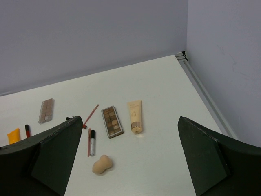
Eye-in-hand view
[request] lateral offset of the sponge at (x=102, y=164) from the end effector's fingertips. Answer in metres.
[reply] Around 0.073 m left.
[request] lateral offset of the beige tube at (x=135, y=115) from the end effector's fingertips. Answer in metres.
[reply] Around 0.018 m right.
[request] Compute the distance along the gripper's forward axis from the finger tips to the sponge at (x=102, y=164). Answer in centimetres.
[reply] Around 6.5 cm forward.
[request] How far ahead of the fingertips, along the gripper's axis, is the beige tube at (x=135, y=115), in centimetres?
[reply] Around 22.0 cm forward.
